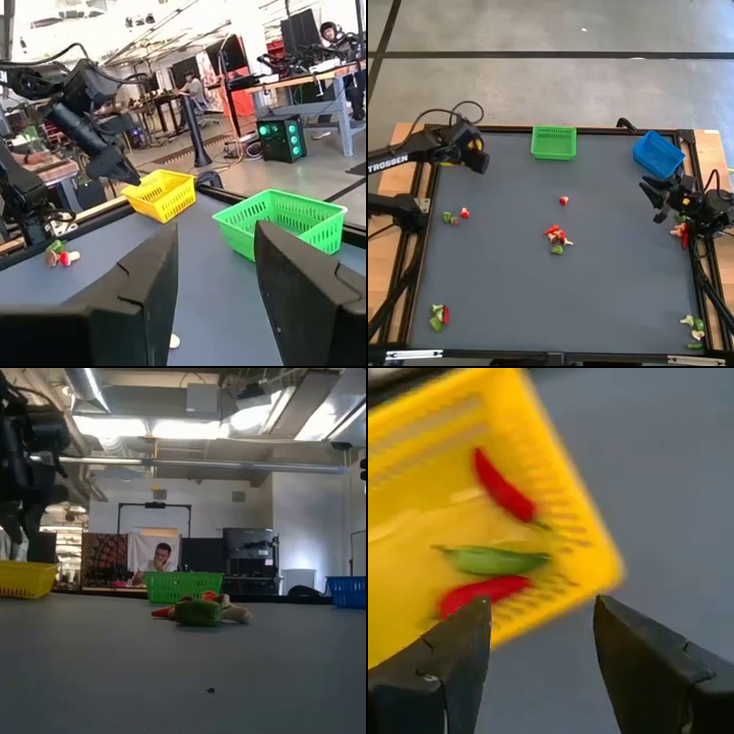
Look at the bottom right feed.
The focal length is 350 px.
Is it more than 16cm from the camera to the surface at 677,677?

No.

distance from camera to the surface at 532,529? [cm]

About 20.3cm.

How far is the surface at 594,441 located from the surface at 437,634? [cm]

About 17.5cm.

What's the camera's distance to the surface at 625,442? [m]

About 0.219m.

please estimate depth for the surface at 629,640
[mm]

About 82mm.

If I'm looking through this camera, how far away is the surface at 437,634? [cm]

About 7.5cm.

